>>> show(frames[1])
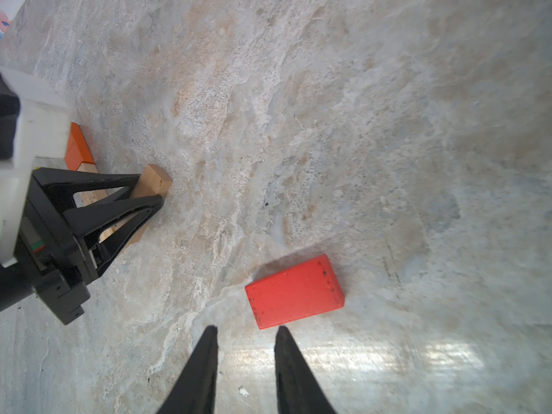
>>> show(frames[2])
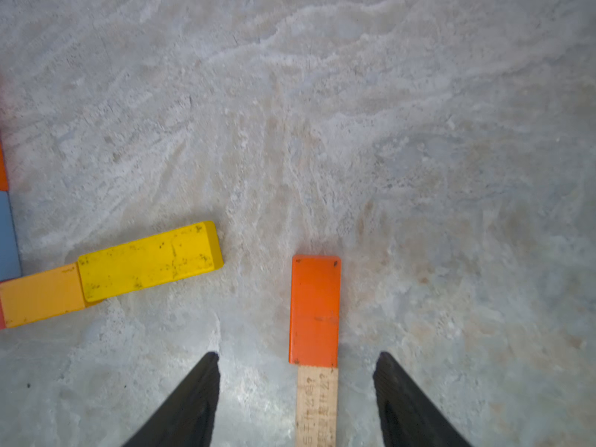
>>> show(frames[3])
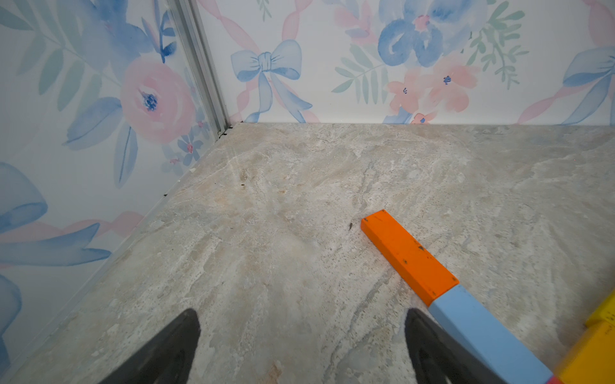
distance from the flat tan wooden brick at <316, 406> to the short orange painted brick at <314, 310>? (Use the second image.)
5.4 centimetres.
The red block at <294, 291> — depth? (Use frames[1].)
15.5 centimetres.
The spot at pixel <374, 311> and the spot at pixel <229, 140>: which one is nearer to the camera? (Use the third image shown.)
The spot at pixel <374, 311>.
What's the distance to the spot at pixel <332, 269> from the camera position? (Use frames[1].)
15.2 centimetres.
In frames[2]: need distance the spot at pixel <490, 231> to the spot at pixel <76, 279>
26.6 centimetres.
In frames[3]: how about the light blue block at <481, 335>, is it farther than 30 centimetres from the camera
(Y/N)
N.
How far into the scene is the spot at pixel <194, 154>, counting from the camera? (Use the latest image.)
43.4 centimetres.
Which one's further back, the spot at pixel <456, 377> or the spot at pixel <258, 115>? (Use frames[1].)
The spot at pixel <258, 115>.
